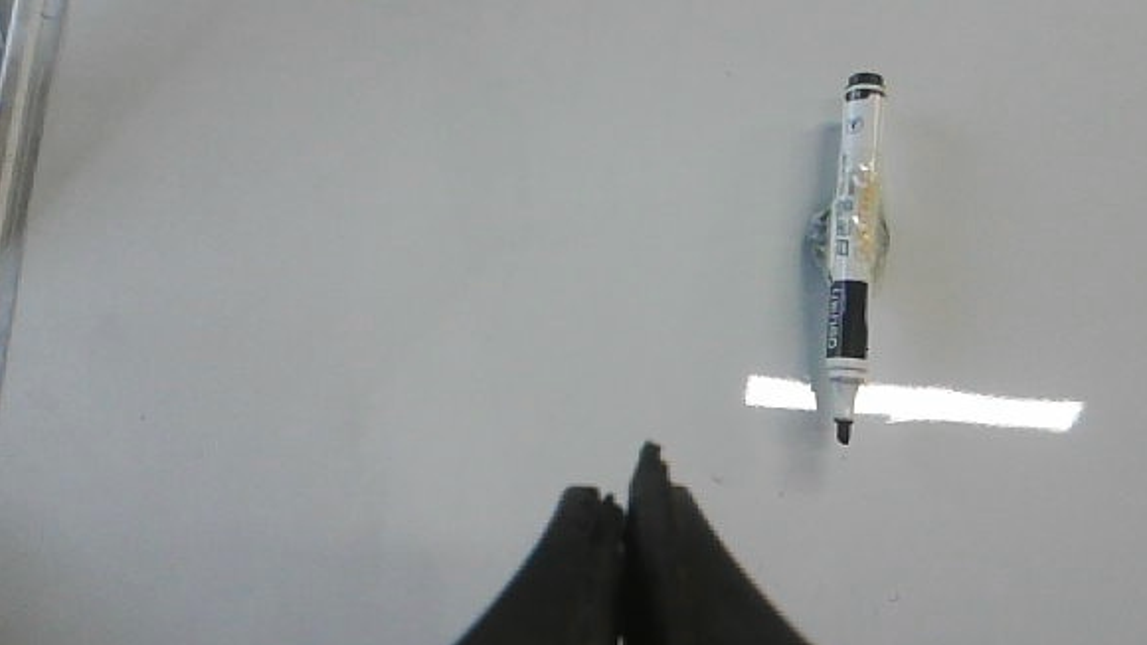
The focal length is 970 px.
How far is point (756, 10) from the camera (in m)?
0.40
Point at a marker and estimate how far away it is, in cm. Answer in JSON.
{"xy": [855, 204], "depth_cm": 35.5}
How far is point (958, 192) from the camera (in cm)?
38.0
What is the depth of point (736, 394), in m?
0.37
